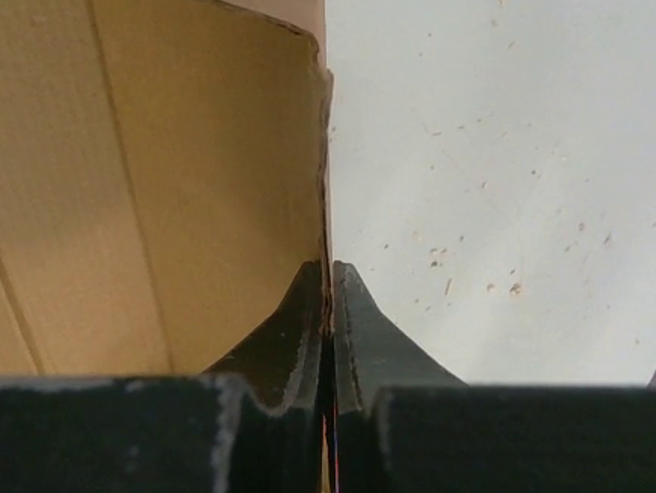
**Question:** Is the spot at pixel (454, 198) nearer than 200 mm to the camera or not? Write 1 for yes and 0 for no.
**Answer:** 0

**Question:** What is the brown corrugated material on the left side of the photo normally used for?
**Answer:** It is normally used for packaging, storing and shipping goods.

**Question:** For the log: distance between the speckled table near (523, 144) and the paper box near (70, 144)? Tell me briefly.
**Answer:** 284 mm

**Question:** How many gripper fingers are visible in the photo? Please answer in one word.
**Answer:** Two

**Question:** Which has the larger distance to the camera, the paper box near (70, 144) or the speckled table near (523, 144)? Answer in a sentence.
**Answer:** That's the speckled table.

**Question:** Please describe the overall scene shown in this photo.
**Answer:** A dark gripper is positioned at the torn or rough edge of a piece of brown cardboard, which fills the left side of the view. To the right lies a pale, smooth surface scattered with small brown crumbs or flecks of debris.

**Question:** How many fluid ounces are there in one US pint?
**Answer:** 16 US fluid ounces

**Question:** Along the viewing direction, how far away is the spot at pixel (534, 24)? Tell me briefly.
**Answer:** Around 365 mm.

